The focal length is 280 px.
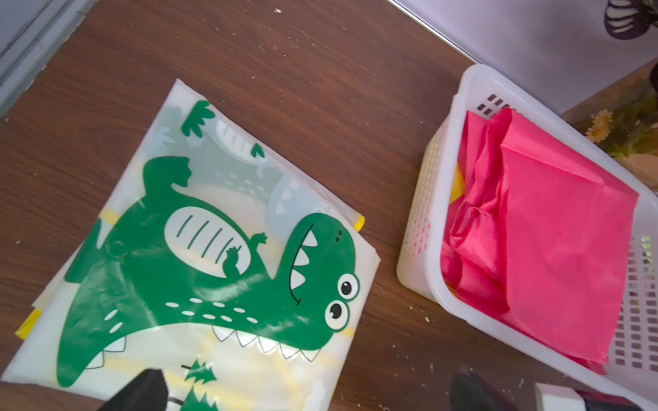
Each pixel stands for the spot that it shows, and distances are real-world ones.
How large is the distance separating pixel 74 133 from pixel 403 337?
15.31 inches

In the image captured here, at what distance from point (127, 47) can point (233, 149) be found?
19.3 cm

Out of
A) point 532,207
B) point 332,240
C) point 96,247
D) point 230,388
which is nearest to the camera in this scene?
point 96,247

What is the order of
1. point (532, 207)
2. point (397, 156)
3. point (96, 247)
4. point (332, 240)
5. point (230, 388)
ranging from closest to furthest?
point (96, 247) → point (230, 388) → point (332, 240) → point (532, 207) → point (397, 156)

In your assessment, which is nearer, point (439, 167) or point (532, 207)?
point (439, 167)

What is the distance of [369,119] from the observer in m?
0.398

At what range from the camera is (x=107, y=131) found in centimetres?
26.5

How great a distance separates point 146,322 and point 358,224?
21.0 cm

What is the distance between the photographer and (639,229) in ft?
1.374

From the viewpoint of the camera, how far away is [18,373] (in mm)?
167

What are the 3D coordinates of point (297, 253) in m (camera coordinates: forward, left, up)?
(0.254, 0.029, -0.041)

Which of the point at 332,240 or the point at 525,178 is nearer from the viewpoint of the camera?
the point at 332,240

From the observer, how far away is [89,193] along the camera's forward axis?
0.801 ft

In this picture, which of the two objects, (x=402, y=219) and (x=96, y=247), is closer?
(x=96, y=247)

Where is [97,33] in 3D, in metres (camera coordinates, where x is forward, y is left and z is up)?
(0.288, 0.244, 0.169)

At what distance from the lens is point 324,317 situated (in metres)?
0.256

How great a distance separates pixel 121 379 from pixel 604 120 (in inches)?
23.96

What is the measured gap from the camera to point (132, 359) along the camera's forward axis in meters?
0.188

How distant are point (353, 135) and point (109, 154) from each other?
0.891ft

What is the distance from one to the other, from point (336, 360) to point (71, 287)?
0.690 ft

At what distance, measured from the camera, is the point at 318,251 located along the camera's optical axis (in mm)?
264

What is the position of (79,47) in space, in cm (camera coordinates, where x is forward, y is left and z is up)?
(27.7, 25.4, 15.0)

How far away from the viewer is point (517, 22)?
48.5cm
